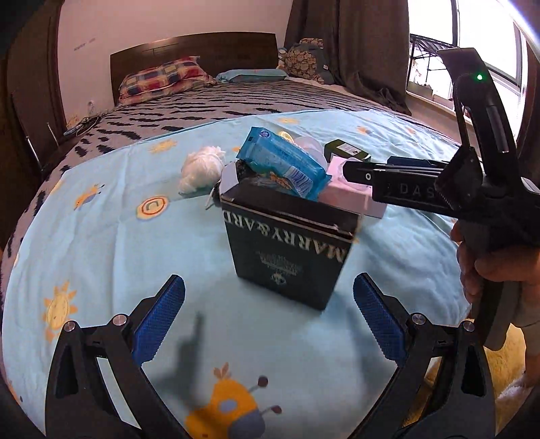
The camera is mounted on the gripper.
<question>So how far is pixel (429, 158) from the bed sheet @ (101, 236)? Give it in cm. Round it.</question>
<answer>56 centimeters or so.</answer>
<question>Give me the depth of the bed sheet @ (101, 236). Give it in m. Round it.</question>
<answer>0.17 meters or so.</answer>
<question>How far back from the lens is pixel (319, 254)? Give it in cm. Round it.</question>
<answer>10 centimeters.</answer>
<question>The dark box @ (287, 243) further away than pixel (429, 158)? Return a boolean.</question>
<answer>False</answer>
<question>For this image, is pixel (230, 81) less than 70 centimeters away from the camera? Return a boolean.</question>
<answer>False</answer>
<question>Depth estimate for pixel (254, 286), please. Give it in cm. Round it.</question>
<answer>The camera is 14 centimeters from pixel (254, 286).</answer>
